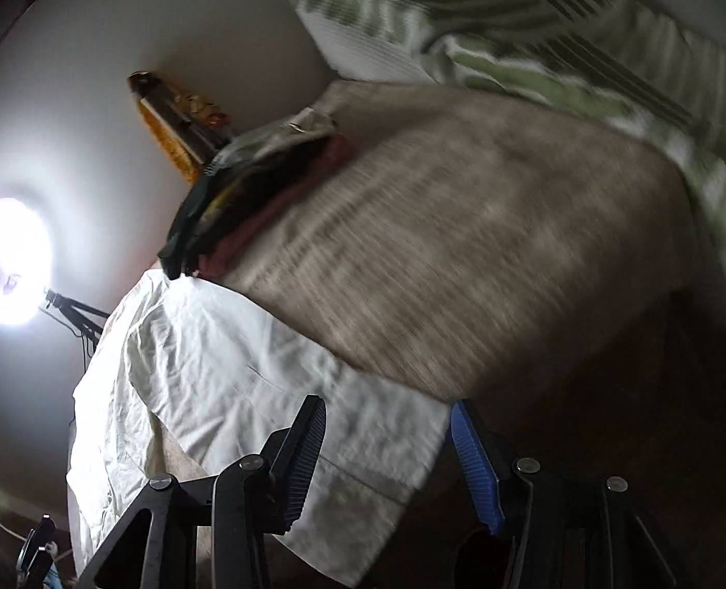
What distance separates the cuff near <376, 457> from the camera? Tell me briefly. It's roughly 144mm from the lens.
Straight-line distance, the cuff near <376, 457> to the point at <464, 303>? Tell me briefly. Around 93mm, point to point.
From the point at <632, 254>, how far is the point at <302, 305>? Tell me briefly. That's roughly 220mm.
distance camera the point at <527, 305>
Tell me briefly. Around 147mm.
